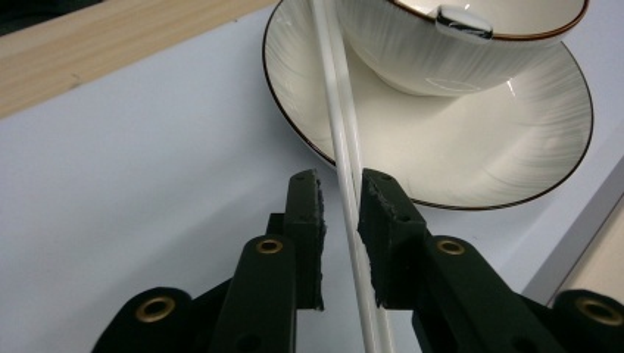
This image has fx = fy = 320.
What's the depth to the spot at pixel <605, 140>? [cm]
20.4 centimeters
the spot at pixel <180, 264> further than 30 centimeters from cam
No
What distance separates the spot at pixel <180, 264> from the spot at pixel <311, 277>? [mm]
97 millimeters
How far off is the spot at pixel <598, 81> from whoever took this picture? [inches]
9.0 inches
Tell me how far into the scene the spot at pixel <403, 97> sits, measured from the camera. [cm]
19.4 centimeters
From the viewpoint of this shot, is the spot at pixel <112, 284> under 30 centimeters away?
Yes
